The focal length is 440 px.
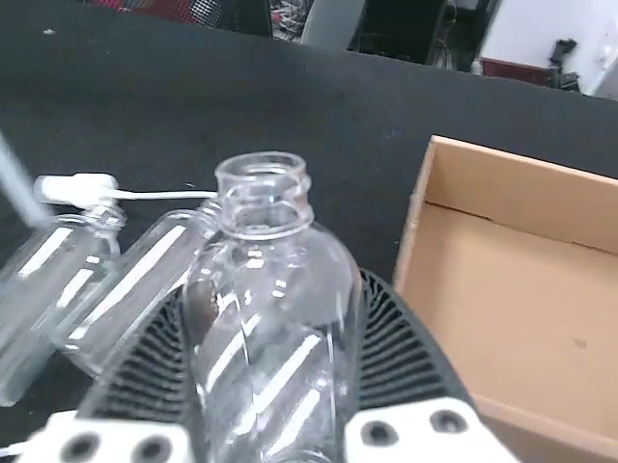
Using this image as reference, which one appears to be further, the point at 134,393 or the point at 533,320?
the point at 533,320

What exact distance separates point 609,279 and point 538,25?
1561 millimetres

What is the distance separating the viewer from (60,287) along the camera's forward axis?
225 mm

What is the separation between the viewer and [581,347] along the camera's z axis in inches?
9.23

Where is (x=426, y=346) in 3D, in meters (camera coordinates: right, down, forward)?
(0.027, 0.027, 0.097)

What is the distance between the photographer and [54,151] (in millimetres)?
307

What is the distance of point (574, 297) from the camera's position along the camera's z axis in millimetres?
252

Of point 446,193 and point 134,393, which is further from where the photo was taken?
point 446,193

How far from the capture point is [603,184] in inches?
9.25

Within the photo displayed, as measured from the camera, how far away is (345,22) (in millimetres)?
668

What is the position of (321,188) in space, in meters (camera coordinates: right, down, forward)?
(0.012, -0.025, 0.294)

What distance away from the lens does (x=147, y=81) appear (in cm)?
36.0

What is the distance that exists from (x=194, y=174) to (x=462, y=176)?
6.84 inches

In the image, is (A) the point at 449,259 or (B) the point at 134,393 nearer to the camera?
(B) the point at 134,393

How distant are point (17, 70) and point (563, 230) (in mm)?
428

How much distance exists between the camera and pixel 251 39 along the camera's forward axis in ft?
1.33

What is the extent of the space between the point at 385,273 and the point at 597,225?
12.7cm

